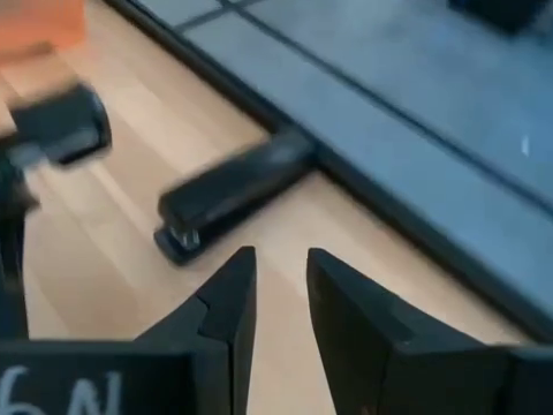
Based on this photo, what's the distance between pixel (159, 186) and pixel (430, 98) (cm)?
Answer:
189
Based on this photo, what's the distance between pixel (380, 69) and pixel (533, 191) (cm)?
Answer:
91
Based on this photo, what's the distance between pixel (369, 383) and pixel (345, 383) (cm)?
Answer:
1
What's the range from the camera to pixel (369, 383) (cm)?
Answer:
7
